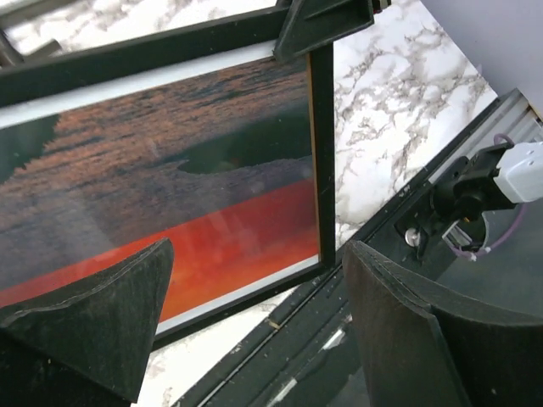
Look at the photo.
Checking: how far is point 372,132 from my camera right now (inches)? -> 22.2 inches
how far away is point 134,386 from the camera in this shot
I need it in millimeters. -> 107 millimeters
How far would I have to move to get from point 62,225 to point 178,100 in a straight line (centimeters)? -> 14.6 centimeters
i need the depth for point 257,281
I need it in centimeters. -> 43.1 centimeters
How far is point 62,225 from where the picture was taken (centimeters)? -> 28.0 centimeters
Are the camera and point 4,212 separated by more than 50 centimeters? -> no
